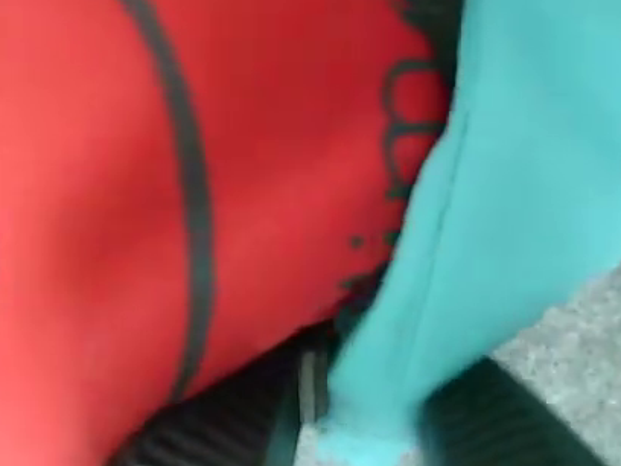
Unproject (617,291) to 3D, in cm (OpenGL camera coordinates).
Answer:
(6.0, -1.1, -13.0)

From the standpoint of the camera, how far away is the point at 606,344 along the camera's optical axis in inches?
5.30

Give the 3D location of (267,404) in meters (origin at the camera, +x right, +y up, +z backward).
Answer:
(-0.006, -0.026, -0.105)

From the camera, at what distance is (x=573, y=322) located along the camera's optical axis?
0.437ft

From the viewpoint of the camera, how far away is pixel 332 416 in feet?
0.404

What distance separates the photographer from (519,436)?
0.094 m

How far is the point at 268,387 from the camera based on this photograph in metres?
0.109

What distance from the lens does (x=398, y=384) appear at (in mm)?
115

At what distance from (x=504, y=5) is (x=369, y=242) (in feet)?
0.136

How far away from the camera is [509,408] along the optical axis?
0.331 ft

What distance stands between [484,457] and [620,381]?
61 millimetres

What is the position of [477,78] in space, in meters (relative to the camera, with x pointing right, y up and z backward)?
(0.025, 0.023, -0.101)

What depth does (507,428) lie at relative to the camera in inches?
3.79

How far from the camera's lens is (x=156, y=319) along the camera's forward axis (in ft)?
0.324

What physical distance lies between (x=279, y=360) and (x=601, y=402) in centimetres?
7.2
